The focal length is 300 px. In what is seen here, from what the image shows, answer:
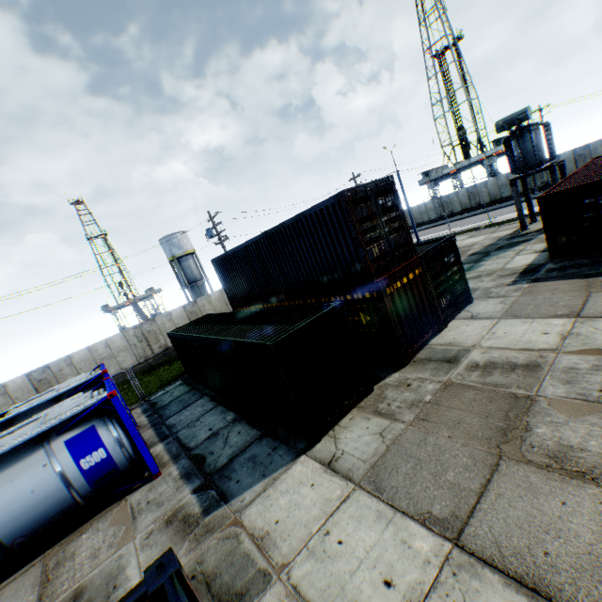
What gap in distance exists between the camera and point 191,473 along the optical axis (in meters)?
8.81

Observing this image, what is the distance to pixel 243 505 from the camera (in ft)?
22.7

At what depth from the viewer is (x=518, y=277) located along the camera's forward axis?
13.5 m

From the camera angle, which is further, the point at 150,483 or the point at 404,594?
the point at 150,483

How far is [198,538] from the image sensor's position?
650cm

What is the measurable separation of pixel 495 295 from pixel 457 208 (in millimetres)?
35795

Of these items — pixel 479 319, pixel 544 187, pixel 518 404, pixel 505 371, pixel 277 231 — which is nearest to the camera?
pixel 518 404

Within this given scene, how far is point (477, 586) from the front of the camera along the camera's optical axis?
13.2 ft

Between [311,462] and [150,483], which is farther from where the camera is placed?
[150,483]

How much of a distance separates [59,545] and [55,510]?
3.15 feet

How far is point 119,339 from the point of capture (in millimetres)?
23359

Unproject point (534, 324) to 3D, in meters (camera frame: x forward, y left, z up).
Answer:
(9.40, -7.30, -0.75)

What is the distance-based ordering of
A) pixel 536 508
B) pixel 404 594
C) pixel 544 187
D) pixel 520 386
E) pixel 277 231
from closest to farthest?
pixel 404 594 < pixel 536 508 < pixel 520 386 < pixel 277 231 < pixel 544 187

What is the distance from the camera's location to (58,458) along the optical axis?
8.05 metres

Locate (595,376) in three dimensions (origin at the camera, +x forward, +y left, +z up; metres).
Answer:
(6.59, -6.46, -1.66)

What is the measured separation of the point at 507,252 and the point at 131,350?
27.1 metres

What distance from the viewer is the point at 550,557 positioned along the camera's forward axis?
4.02 m

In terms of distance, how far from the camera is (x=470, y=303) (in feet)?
41.6

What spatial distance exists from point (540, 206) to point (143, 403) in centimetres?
2193

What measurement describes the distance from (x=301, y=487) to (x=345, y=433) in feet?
5.92

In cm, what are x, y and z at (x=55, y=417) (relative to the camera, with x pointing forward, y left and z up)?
(872, 712, -336)

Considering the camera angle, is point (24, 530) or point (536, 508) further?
point (24, 530)

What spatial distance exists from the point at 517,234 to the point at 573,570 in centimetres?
2180
